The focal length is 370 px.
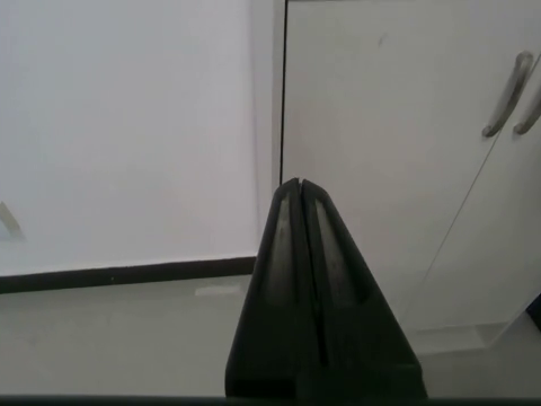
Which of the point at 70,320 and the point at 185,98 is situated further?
the point at 70,320

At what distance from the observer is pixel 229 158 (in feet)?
2.232

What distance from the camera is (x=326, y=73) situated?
0.315 metres

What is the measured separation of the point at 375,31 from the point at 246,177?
448 millimetres

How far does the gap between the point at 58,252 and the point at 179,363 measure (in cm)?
35.8

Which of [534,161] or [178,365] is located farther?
[178,365]

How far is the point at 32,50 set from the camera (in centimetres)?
52.4

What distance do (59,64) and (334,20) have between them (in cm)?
44.8

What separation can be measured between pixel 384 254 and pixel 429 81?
0.834 ft

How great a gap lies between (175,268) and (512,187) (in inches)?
27.29

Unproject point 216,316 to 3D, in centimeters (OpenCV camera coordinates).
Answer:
(-12.5, 26.1, 83.9)

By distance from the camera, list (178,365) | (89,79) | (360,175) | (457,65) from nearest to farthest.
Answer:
(457,65) → (360,175) → (89,79) → (178,365)

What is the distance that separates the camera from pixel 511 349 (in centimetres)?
81.6

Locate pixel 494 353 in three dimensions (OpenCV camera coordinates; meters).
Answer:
(0.498, 0.336, 0.807)

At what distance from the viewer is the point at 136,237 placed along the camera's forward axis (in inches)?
31.12

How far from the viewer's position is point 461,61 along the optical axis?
1.074 feet

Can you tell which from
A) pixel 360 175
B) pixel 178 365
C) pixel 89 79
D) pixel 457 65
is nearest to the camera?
pixel 457 65

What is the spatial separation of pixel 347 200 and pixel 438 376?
0.578 metres

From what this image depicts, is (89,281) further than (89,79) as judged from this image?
Yes

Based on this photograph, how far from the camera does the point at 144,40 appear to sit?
21.04 inches

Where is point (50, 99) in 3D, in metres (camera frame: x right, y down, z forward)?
(-0.347, -0.162, 0.572)

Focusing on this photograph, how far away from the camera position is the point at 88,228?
75.6 centimetres

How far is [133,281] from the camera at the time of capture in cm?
87.7
